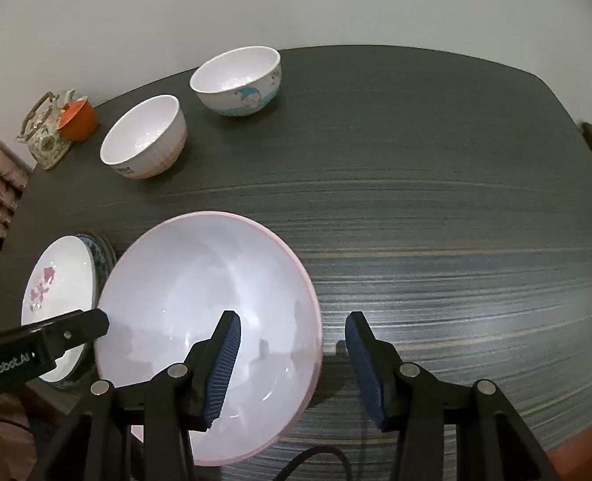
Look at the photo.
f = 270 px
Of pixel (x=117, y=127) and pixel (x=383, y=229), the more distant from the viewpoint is pixel (x=117, y=127).
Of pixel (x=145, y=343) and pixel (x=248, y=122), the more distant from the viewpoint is pixel (x=248, y=122).
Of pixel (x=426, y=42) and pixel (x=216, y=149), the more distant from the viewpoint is pixel (x=426, y=42).
